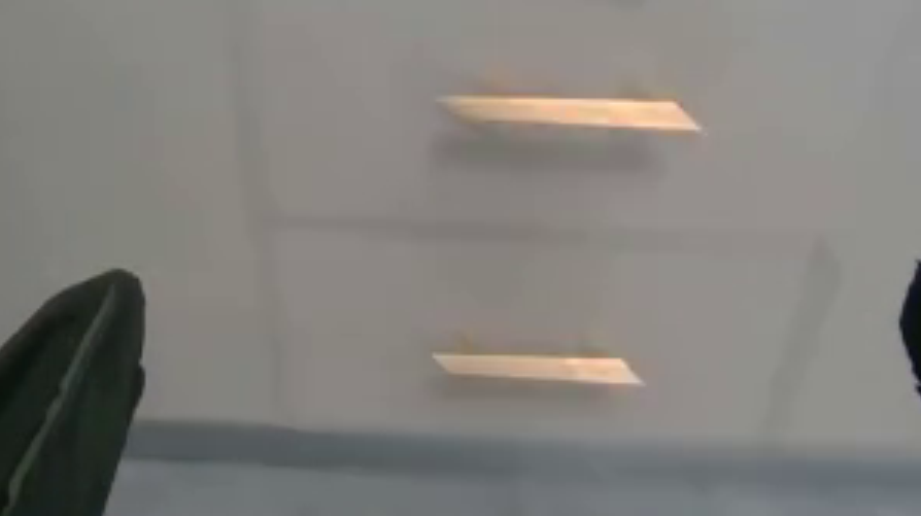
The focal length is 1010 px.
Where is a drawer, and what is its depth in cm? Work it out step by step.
Position in the image: (415, 7)
Opposite edges: (254, 59), (868, 91)
Span in the image = sqrt((868 - 254)**2 + (91 - 59)**2) = 615 px
Physical span ~ 39.7 cm
Depth = focal length * physical span / span in the image = 1010 * 39.7 / 615 = 65.2 cm
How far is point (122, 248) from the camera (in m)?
0.74
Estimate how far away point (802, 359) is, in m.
0.82
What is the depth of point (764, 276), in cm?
76.4
